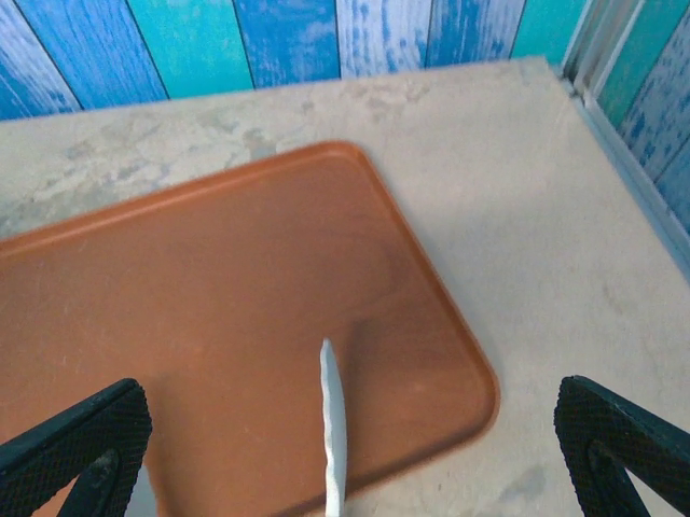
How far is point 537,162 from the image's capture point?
367 millimetres

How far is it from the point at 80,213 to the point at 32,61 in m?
0.181

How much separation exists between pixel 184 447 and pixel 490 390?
0.619 feet

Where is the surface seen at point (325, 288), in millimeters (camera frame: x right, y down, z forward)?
(-15, 23, 307)

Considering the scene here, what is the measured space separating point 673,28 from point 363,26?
0.274 meters

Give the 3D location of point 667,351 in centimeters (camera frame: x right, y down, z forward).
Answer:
(20.9, 6.2, 27.1)

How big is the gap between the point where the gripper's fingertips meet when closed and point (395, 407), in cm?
17.7

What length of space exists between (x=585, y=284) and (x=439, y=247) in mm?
106

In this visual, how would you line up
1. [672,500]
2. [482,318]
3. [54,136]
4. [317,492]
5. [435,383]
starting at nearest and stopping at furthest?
[672,500] < [317,492] < [435,383] < [482,318] < [54,136]

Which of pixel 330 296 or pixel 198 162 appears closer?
pixel 330 296

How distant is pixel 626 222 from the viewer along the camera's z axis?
328mm

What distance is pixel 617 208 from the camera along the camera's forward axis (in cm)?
33.5

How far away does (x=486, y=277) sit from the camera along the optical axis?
1.009 ft

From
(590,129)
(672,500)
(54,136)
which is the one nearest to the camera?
(672,500)

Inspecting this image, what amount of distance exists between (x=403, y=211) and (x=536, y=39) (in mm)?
272

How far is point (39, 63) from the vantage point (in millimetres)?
416

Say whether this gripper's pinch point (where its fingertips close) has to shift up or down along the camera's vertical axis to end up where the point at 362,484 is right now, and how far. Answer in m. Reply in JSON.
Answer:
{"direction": "down", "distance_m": 0.096}

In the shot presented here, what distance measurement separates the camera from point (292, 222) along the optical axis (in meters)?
0.341

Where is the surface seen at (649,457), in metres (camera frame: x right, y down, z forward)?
(0.048, 0.032, 0.066)

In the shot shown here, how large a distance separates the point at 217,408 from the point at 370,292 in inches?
4.98

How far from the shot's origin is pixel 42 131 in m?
0.427

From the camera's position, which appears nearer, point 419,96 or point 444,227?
point 444,227

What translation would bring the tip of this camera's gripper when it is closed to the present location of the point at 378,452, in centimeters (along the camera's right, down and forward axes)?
(1.8, 8.2, 15.0)

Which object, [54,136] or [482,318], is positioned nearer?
[482,318]

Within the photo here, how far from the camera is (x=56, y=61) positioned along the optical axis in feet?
1.366

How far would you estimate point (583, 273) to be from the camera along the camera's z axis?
0.305 m

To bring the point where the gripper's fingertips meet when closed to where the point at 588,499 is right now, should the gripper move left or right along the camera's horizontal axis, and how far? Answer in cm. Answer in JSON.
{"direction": "right", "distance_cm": 4.7}
